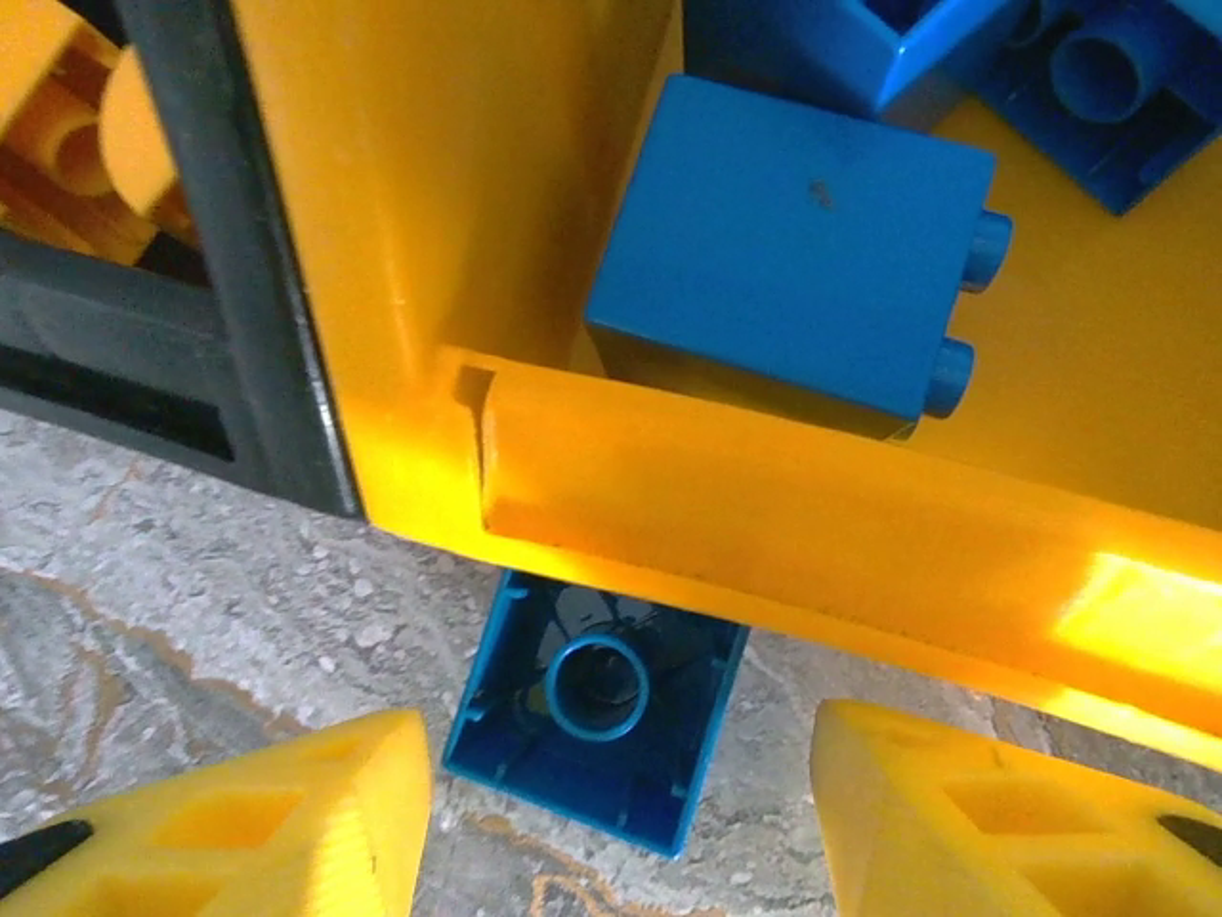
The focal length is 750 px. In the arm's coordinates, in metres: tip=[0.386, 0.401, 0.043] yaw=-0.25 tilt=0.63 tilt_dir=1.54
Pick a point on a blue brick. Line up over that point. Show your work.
Blue brick: at (594, 707)
Going straight down, the gripper lands at: (622, 741)
Gap right in the picture ~ -0.004 m
Gap up in the picture ~ 0.003 m
Picture right, in the arm's axes = (cos(yaw), sin(yaw)) = (cos(-0.25), sin(-0.25)) = (0.969, -0.247)
Picture up, in the arm's axes = (-sin(yaw), cos(yaw)) = (0.247, 0.969)
Move = gap right * picture right + gap up * picture up = -0.004 * (0.969, -0.247) + 0.003 * (0.247, 0.969) = (-0.003, 0.004) m
Goal = tip + move = (0.386, 0.401) + (-0.003, 0.004) = (0.383, 0.405) m
Length of the move = sqrt((-0.003)**2 + 0.004**2) = 0.005 m
Already lined up (within 0.02 m)? 0.005 < 0.02, so yes
